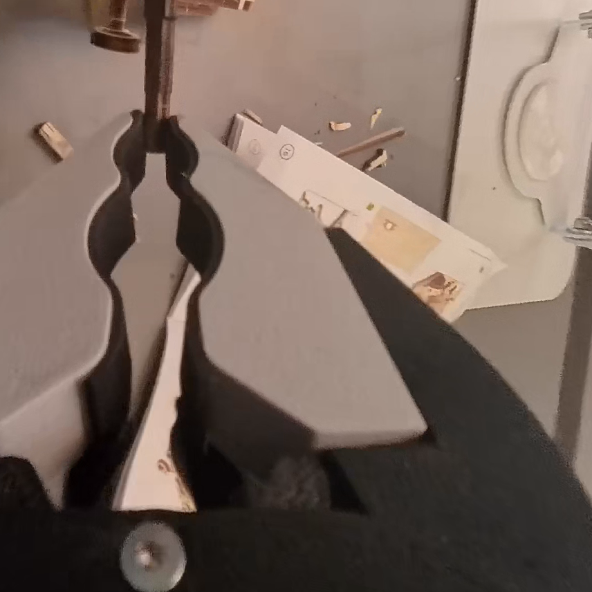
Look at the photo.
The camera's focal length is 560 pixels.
(1) Checking: how far is pixel (402,104) from my camera right now?
Solution: 0.296m
(2) Find which of the thin dark rod at (159,11) and pixel (475,14) lies farther from the camera.
Solution: pixel (475,14)
(3) Estimate the camera's range to pixel (146,200).
Solution: 0.201m
(4) In terms of distance to the camera, which is greater: pixel (552,288) or pixel (220,311)?
Solution: pixel (552,288)
(5) Tell me the distance from the viewpoint to pixel (517,546).
Solution: 0.068m
(6) Is pixel (5,581) out past 0.09m from the camera?
Solution: no
(7) how far away is the thin dark rod at (159,11) from pixel (552,288)
Solution: 0.397m
